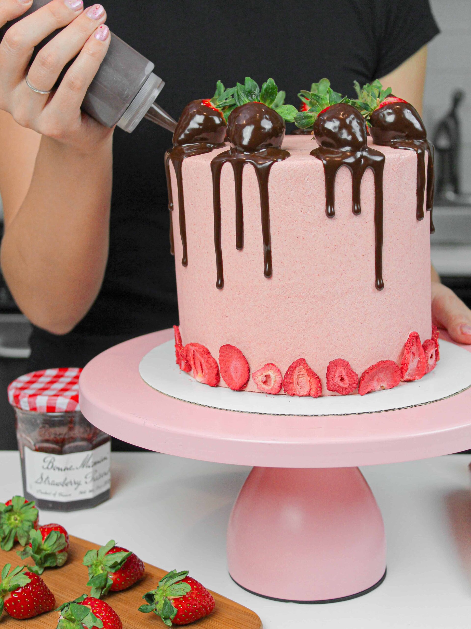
> Distance to the jam jar at (x=58, y=442) exceeds distance to the chocolate covered strawberry at (x=258, y=117) by how much?
[A] 0.12 metres
[B] 0.19 metres
[C] 0.29 metres
A
> Is the gray bottle cap or point (x=402, y=28) the nearer one?
[A] point (x=402, y=28)
[B] the gray bottle cap
B
> What's the distance from my viewpoint to the fresh strawberry at (x=178, y=599)?
[A] 0.40 metres
[B] 0.66 metres
B
> The fresh strawberry at (x=178, y=599) is how far from the chocolate covered strawberry at (x=258, y=117)?
[A] 0.70 metres
[B] 0.32 metres
B
> depth check: point (x=60, y=412) beyond point (x=154, y=280)?
[A] Yes
[B] No
B
